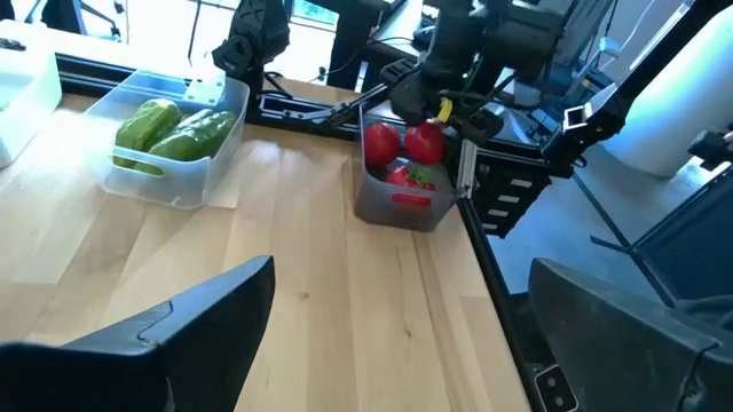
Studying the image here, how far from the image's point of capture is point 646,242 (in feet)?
6.282

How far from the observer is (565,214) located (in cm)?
203.2

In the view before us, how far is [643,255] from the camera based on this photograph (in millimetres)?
1903

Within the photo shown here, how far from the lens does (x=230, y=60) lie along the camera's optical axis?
532 mm

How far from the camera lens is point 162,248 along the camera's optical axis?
1.304 ft

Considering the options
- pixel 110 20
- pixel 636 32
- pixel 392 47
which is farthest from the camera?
pixel 636 32

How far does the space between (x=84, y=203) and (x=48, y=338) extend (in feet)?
0.523

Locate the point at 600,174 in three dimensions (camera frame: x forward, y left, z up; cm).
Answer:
(248.1, -155.7, 23.9)

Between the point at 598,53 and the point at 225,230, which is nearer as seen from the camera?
the point at 225,230

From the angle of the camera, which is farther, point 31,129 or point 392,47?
point 392,47

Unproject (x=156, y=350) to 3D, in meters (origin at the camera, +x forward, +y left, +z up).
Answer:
(0.061, 0.035, -0.023)

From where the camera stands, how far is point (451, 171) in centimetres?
61.9

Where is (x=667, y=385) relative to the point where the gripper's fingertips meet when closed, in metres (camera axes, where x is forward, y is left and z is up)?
(-0.045, -0.042, -0.012)

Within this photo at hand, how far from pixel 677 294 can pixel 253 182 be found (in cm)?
210.5

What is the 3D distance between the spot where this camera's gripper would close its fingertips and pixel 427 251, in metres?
0.405

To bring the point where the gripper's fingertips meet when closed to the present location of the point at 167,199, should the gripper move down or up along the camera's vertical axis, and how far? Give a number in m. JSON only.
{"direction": "up", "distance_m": 0.031}

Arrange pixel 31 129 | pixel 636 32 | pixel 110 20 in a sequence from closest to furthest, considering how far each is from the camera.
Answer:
1. pixel 31 129
2. pixel 110 20
3. pixel 636 32

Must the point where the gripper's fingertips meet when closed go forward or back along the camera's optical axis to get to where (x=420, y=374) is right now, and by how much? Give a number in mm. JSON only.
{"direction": "forward", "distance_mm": 271}

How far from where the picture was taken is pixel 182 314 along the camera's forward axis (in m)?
0.071

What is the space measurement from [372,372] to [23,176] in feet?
1.446

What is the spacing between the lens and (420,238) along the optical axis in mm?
520

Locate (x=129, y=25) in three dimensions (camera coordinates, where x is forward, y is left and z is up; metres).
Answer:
(2.119, 1.384, 1.065)

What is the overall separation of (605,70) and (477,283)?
8.729 ft

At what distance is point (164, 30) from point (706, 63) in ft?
10.654

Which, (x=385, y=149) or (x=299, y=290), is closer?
(x=299, y=290)

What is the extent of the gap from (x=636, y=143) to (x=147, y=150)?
121.74 inches

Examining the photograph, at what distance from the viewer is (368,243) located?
1.595 feet
